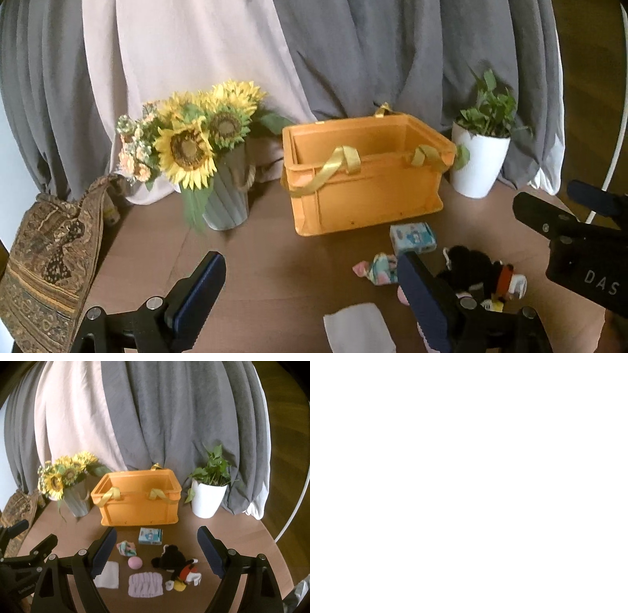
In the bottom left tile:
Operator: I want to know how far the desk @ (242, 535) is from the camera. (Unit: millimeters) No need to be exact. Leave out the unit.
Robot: 351
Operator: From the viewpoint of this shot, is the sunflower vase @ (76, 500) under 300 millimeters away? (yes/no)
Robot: No
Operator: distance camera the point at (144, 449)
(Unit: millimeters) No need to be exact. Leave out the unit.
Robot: 458
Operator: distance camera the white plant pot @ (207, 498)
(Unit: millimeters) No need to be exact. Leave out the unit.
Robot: 388
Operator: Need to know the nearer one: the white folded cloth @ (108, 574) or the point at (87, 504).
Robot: white folded cloth @ (108, 574)
